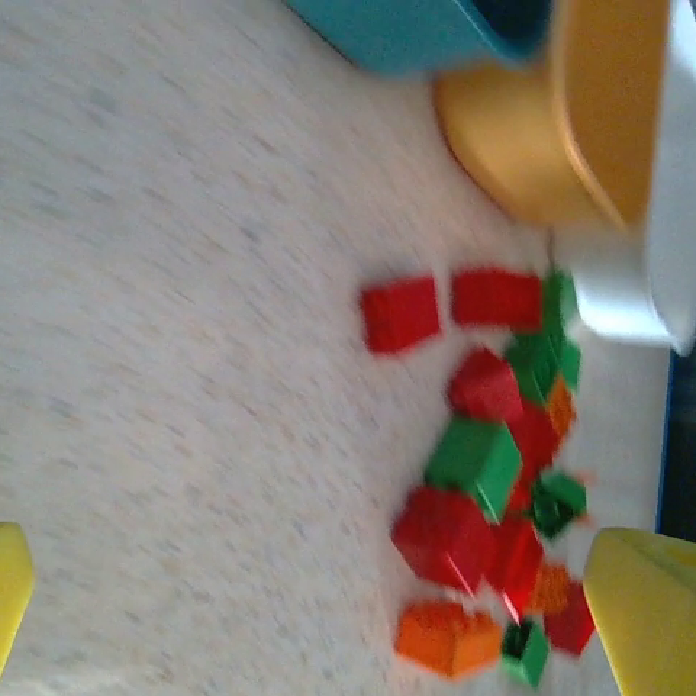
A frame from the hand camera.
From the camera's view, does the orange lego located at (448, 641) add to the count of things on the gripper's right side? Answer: Yes
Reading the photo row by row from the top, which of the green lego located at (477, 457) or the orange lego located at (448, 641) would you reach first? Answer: The green lego
